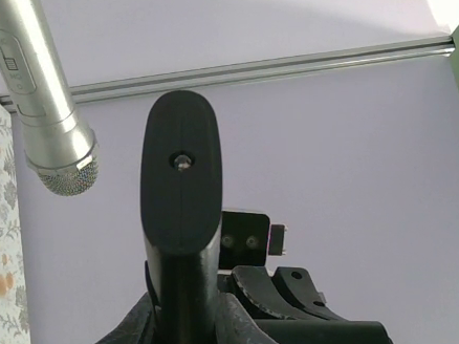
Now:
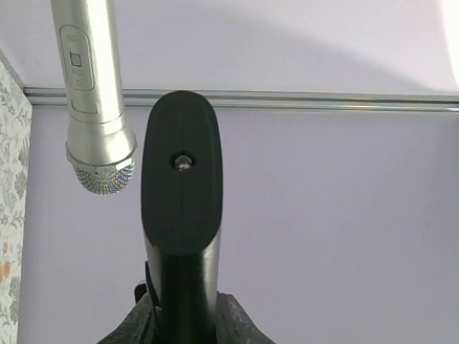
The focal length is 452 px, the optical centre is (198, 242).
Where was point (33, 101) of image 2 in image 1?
[9, 109]
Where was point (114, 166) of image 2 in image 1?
[75, 165]
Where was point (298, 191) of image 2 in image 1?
[289, 159]
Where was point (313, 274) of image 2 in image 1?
[316, 240]
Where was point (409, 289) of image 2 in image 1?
[414, 242]
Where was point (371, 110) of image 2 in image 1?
[353, 65]
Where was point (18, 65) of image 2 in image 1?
out of view
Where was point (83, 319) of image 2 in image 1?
[93, 318]
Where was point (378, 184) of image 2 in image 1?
[370, 140]
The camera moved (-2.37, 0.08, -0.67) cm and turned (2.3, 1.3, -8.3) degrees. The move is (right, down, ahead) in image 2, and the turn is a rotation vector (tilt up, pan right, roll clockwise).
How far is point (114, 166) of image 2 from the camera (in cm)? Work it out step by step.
In image 1: (75, 165)
Lens distortion: small
With the camera's turn undone = (75, 165) rotated by (-2.3, -1.3, 8.3) degrees = (76, 165)
Parallax in x = 76 - 114 = -38 px
Pixels from centre = 76 - 198 = -122 px
Depth = (focal length · move right - pixels from centre · move ahead) / parallax = (452 · (-2.37) - (-122) · (-0.67)) / (-38) = (-1071.24 - 81.74) / (-38) = -1152.98 / (-38) = 30.3 cm
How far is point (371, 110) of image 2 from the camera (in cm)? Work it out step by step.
In image 1: (353, 65)
Lens distortion: small
With the camera's turn undone = (353, 65) rotated by (-2.3, -1.3, 8.3) degrees = (362, 110)
Parallax in x = 362 - 371 = -9 px, too small to triangulate
Depth ≈ 98.7 cm
